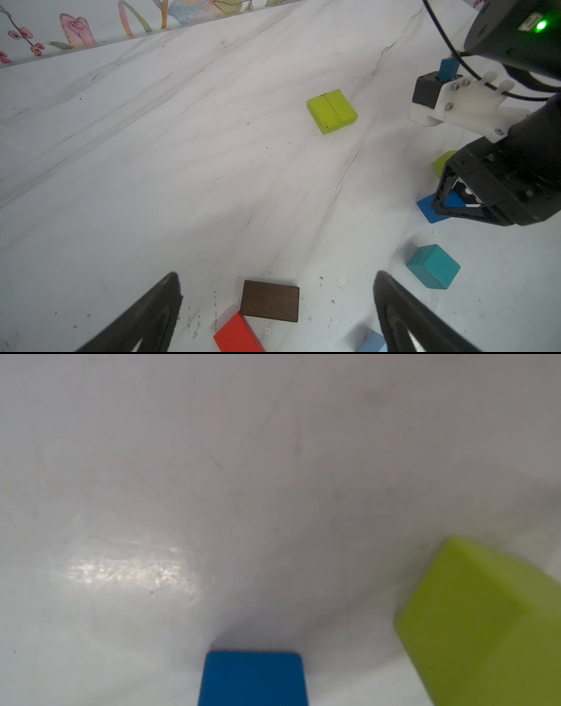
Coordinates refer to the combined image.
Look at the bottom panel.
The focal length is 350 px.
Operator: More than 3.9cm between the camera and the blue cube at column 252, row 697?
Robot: yep
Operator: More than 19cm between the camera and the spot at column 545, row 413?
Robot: nope
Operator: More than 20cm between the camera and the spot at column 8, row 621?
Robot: nope
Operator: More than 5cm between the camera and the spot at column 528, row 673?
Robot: yep
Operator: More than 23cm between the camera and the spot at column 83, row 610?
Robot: nope
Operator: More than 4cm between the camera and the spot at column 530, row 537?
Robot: yep
